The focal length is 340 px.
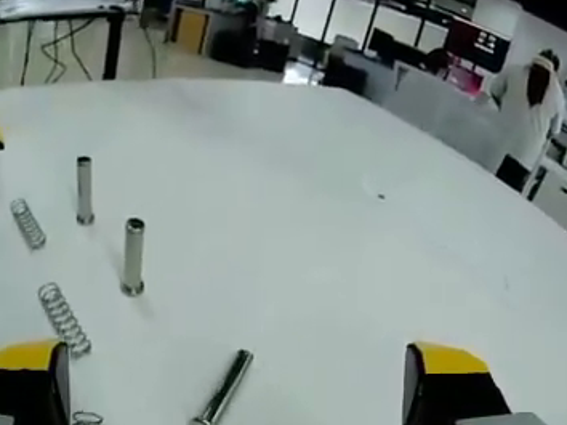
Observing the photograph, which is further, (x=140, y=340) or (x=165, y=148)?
(x=165, y=148)

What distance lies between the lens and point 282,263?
0.954ft

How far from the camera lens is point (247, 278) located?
26.3 centimetres

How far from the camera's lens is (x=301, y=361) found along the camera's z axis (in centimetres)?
21.2

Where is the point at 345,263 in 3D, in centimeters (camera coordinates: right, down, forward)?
(5.9, 4.8, 31.7)

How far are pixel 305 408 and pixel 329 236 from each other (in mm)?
193

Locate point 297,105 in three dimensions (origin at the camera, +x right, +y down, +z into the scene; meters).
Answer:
(0.037, -0.249, 0.767)

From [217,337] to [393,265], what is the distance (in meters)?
0.207

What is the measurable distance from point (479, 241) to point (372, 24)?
493.6 centimetres

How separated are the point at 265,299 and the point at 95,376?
134 millimetres

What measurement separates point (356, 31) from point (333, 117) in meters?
4.651

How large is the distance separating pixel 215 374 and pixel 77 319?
92 mm

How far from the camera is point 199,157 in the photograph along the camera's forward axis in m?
0.406

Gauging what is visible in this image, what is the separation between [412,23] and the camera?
164.21 inches

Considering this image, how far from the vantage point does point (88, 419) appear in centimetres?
13.1

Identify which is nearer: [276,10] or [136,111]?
[136,111]

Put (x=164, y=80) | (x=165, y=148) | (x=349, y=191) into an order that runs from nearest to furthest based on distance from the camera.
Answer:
(x=165, y=148) < (x=349, y=191) < (x=164, y=80)

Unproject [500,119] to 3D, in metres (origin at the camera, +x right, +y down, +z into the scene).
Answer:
(0.754, -0.299, 0.956)

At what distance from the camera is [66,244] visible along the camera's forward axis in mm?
222

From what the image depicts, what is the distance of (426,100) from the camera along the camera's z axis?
1.107 metres

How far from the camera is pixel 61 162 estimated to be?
30.6cm

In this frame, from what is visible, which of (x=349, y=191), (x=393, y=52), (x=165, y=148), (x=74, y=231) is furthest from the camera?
(x=393, y=52)

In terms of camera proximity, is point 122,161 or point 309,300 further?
point 122,161
